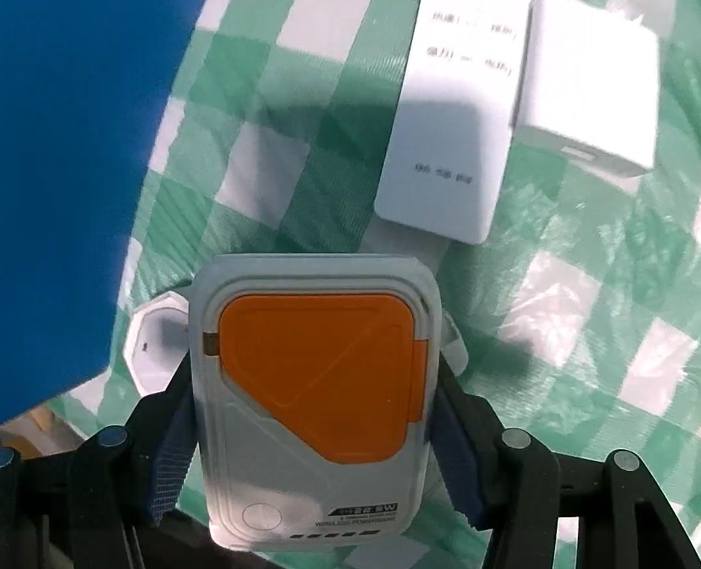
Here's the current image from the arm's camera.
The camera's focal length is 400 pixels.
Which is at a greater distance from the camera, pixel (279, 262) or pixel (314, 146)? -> Pixel (314, 146), I'd say.
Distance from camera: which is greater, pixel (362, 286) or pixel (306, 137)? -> Pixel (306, 137), I'd say.
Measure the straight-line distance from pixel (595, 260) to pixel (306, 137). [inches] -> About 4.8in, straight-line.
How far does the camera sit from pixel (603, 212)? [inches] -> I'd say 5.1in.
